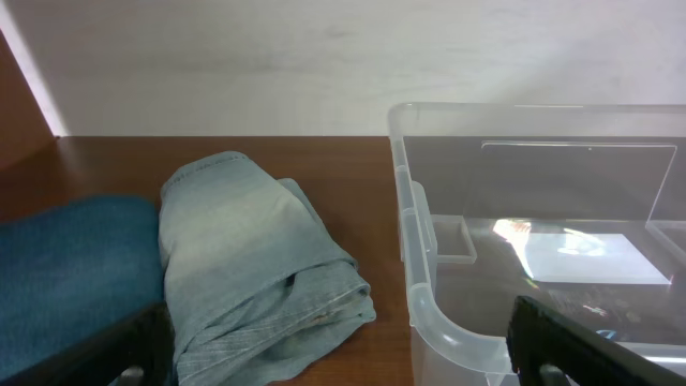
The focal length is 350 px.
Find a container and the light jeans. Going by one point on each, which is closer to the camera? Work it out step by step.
Container: at (541, 187), depth: about 37.8 cm
Light jeans: at (268, 290), depth: about 26.0 cm
Depths: 26.0 < 37.8
Closer to the camera: light jeans
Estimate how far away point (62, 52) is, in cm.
56.6
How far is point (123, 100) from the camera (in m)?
0.60
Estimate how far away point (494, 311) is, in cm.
29.6
